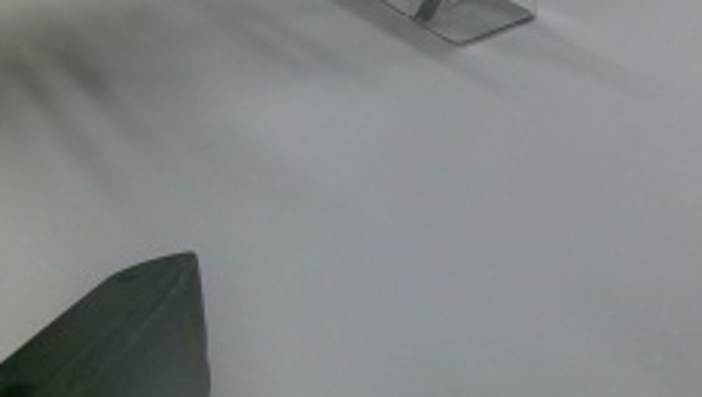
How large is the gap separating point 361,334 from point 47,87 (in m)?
0.242

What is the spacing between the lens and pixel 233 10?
0.414 meters

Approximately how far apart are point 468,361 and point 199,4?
31.0 cm

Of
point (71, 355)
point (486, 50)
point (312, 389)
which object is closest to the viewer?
point (71, 355)

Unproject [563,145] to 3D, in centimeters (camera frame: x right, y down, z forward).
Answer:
(9.0, -2.3, 27.3)

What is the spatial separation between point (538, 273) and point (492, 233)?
0.99 inches

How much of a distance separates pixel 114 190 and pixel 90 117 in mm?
66

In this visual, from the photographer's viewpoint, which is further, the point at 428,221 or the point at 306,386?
the point at 428,221

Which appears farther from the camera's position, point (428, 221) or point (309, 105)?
point (309, 105)

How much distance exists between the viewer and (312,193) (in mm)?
268

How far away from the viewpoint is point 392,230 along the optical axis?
0.246 meters

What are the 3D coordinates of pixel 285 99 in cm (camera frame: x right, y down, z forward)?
(-3.0, -4.7, 32.7)

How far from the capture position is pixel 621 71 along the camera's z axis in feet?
1.026

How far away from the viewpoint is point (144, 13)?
0.424 m

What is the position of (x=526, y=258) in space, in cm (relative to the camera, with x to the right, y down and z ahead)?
(6.2, 2.1, 22.6)

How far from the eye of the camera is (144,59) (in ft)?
1.236

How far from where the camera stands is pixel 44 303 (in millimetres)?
241

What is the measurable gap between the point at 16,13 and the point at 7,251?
9.32 inches

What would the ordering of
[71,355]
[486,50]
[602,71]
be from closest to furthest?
[71,355], [602,71], [486,50]

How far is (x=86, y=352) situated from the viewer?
0.071 m

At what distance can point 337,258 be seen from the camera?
239 millimetres

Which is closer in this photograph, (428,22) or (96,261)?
(96,261)

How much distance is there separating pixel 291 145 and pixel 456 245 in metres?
0.096
